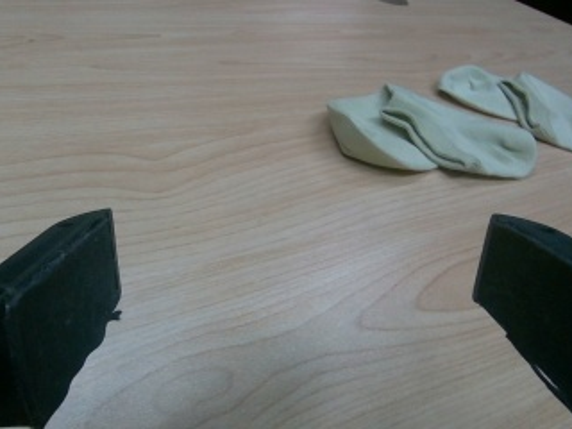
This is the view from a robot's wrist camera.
### Between the surface at (226,90) and the surface at (81,340), what's the distance? No need to be exact.
0.22m.

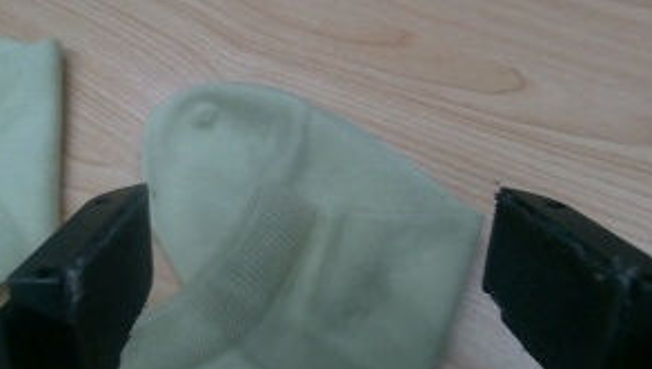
### Between the surface at (34,323) and the surface at (257,143), what's the distance? No need to be exact.
0.10m.

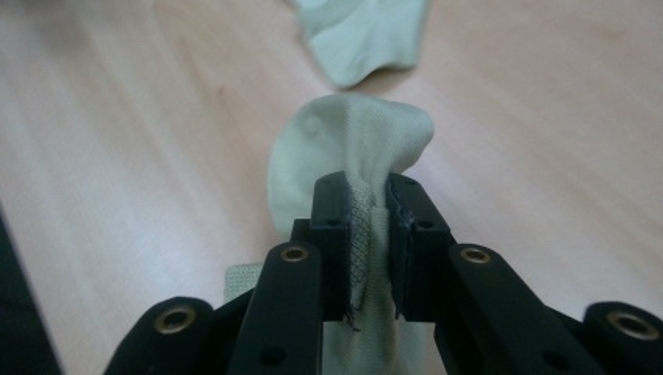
### Between the surface at (632,47) and the surface at (537,94), what's the distance? No need to be exact.
0.07m.

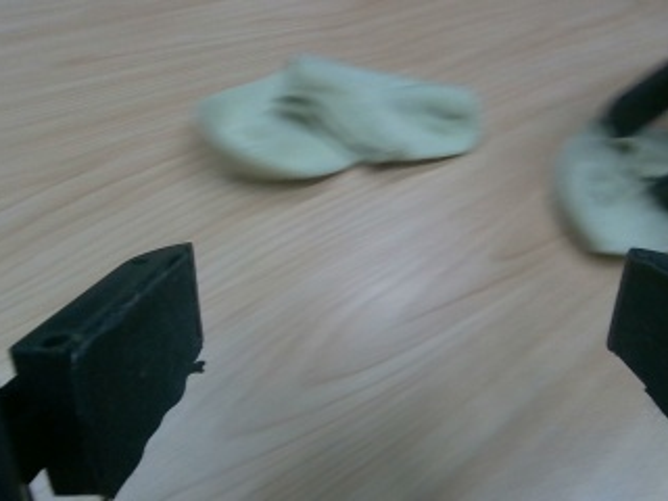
### Between the surface at (11,120) and the surface at (34,115), what's the distance? No need to be exact.
0.01m.

